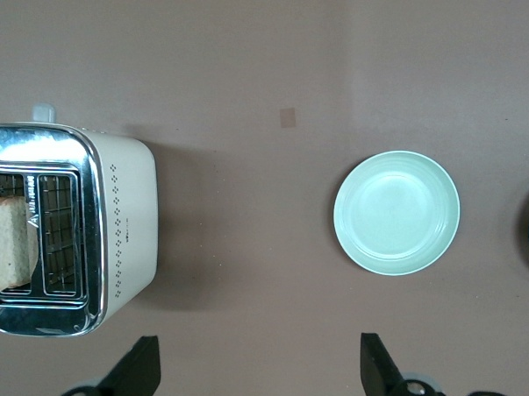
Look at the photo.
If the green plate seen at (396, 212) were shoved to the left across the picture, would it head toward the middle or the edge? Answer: the middle
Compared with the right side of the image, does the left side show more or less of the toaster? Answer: more
